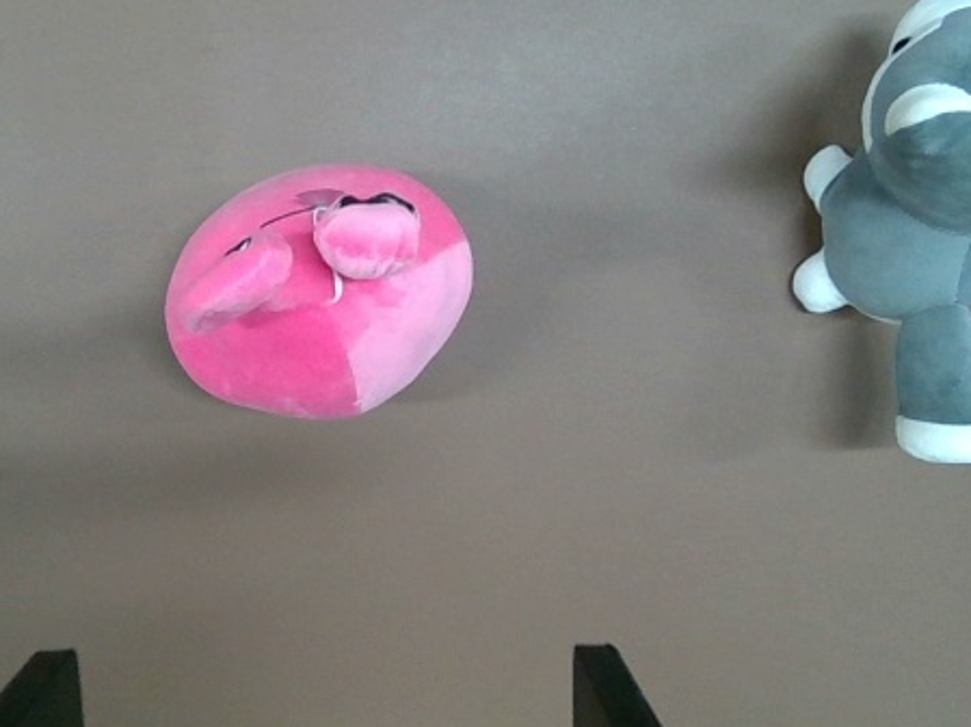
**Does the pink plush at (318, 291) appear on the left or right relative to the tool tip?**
left

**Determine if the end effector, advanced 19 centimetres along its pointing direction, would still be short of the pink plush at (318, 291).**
yes

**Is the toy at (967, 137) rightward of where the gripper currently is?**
yes

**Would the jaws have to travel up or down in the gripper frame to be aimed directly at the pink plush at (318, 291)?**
up

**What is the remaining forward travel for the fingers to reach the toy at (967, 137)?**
approximately 26 centimetres

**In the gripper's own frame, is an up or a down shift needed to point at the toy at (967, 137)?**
up

